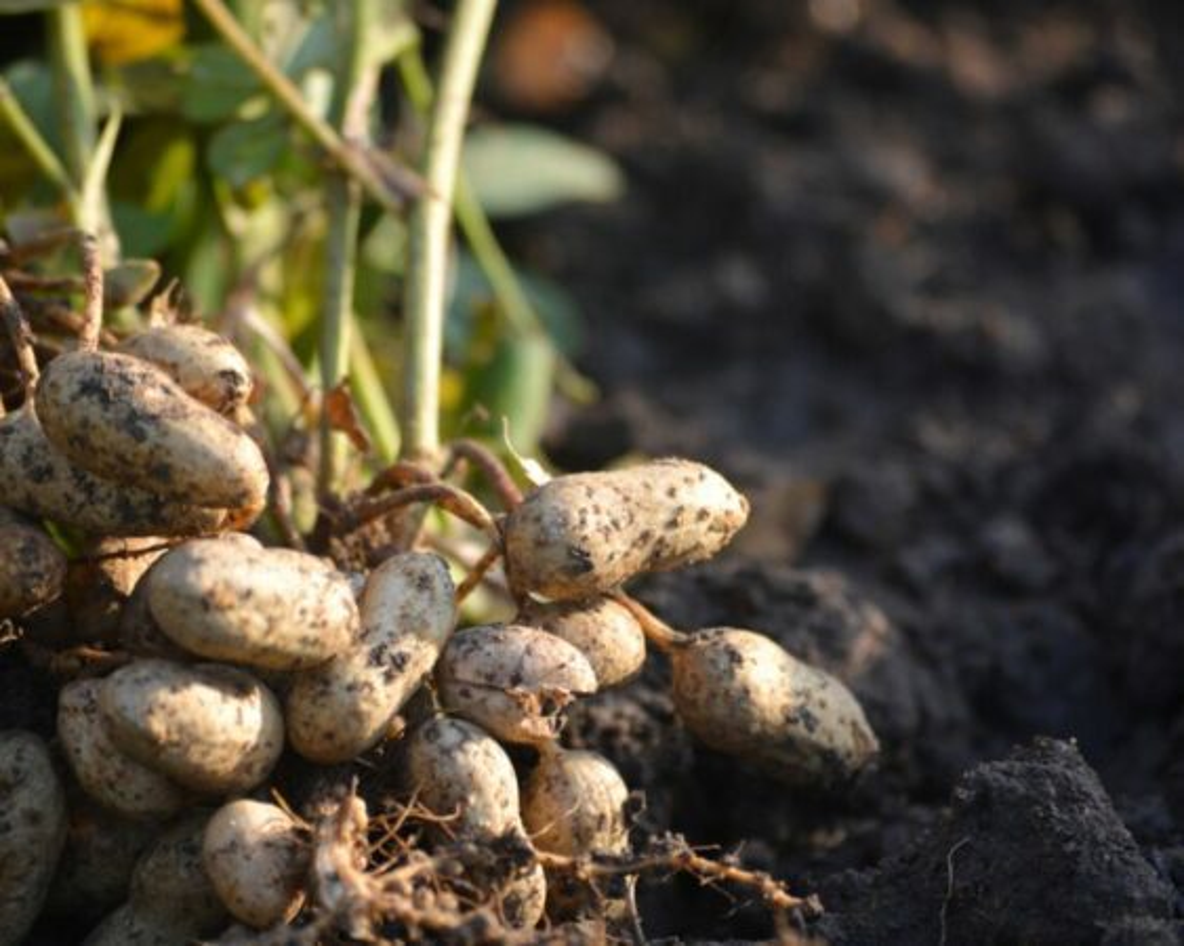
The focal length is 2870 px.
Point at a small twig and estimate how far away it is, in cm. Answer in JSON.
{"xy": [686, 865], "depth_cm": 37.0}
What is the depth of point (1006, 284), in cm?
61.8
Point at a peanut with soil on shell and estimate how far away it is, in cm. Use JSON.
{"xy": [619, 526], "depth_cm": 38.0}
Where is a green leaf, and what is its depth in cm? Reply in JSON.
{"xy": [535, 171], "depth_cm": 60.2}
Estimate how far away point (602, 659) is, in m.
0.384
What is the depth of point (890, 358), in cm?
59.8
